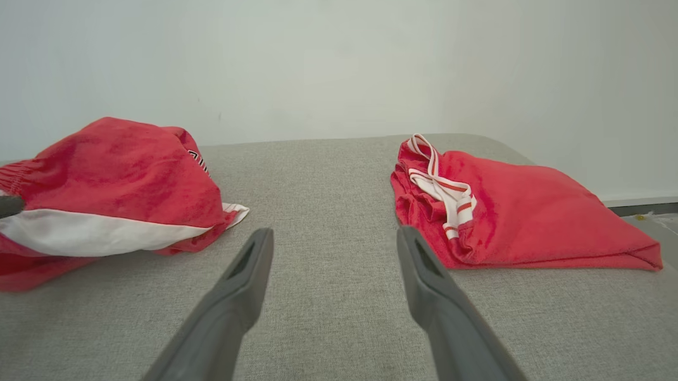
By my estimate, the crumpled red garment at pixel (99, 172) is 22.2 cm from the camera.
The folded red garment at pixel (529, 223) sits 25.0 cm from the camera.
The point at (183, 83) sits 63.5 cm from the camera.
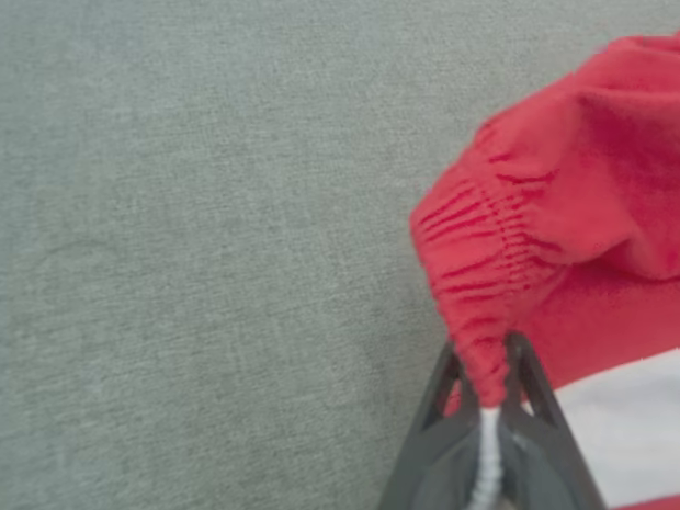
By my estimate, the point at (235, 315) is 16.5 cm from the camera.
The point at (229, 281) sits 17.2 cm from the camera.
The point at (385, 337) sits 16.0 cm from the camera.
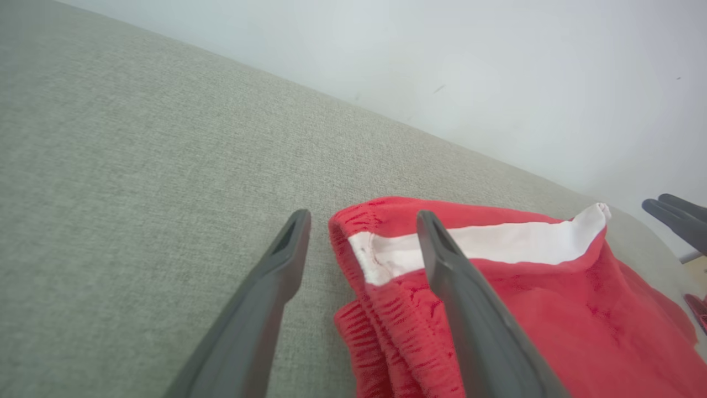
By my estimate, the point at (78, 334) is 8.9 cm from the camera.
The point at (84, 177) sits 12.0 cm from the camera.
The point at (267, 61) sits 40.6 cm from the camera.
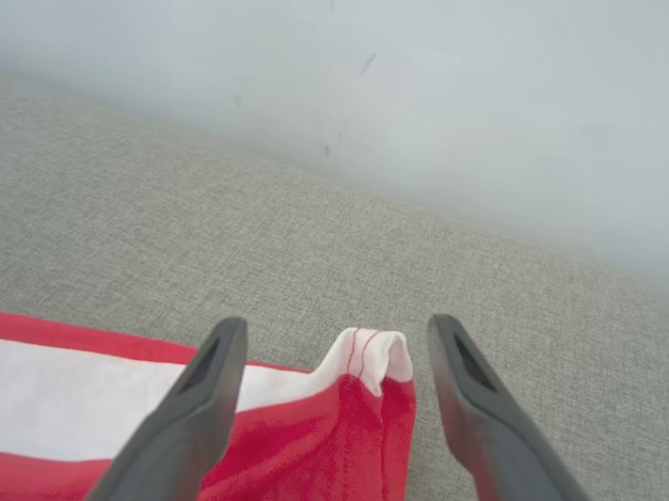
By my estimate, the point at (645, 253) is 39.2 cm from the camera.
The pale wall at pixel (596, 86) sits 33.0 cm from the camera.
The point at (321, 147) sits 45.3 cm from the camera.
